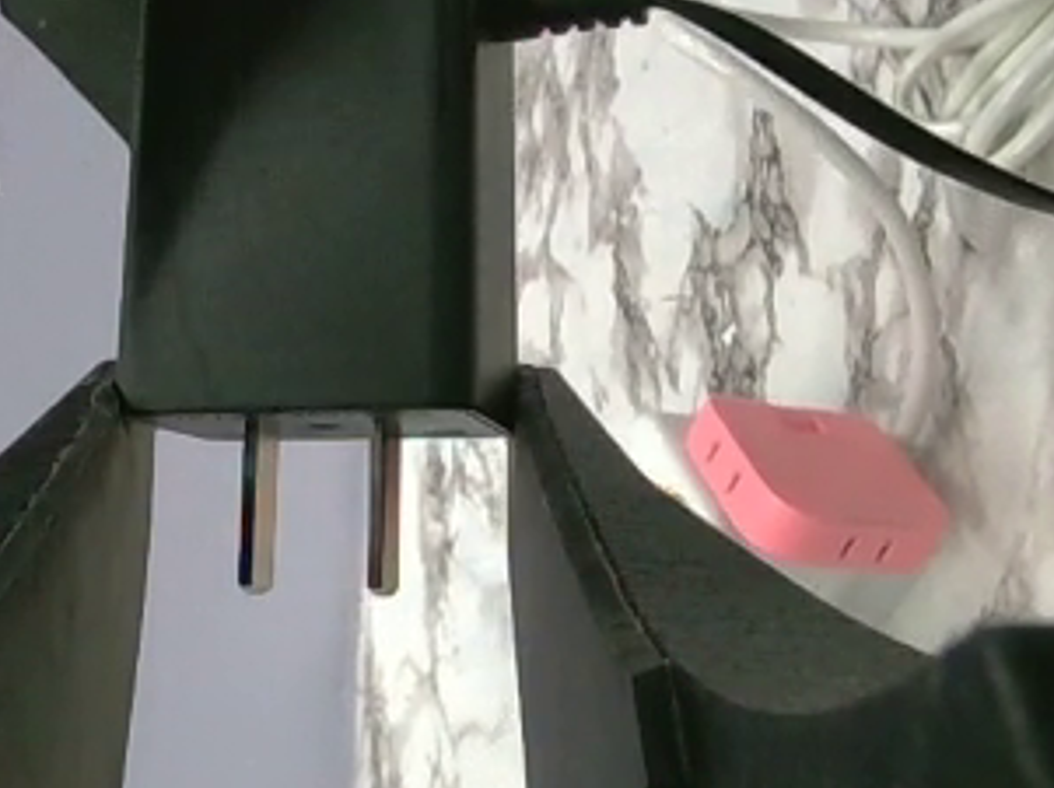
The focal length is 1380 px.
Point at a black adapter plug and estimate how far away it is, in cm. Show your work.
Location: (323, 131)
Opposite edges: (127, 250), (512, 250)
Apparent size = 512 - 127 = 385 px
Physical size ≈ 3.7 cm
Depth = focal length · physical size / apparent size = 1380 · 3.7 / 385 = 13.3 cm
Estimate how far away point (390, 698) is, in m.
0.721
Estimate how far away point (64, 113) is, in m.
0.740
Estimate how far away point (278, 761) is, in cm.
74.2
